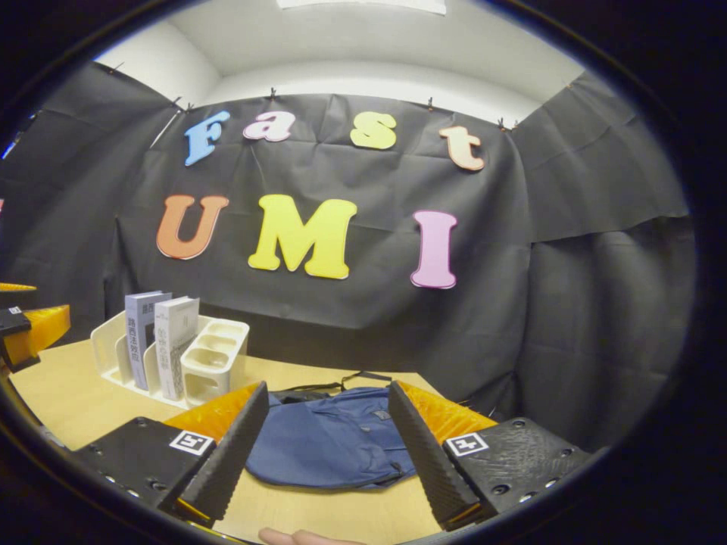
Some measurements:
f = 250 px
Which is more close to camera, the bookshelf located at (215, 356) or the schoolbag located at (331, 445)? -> the schoolbag
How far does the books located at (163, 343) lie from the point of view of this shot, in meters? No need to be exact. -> 0.32 m
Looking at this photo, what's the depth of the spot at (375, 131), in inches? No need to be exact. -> 37 in
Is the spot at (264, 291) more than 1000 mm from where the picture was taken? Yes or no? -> no
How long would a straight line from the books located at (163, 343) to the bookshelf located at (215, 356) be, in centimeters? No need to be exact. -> 12 cm
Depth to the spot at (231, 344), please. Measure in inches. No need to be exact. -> 19 in
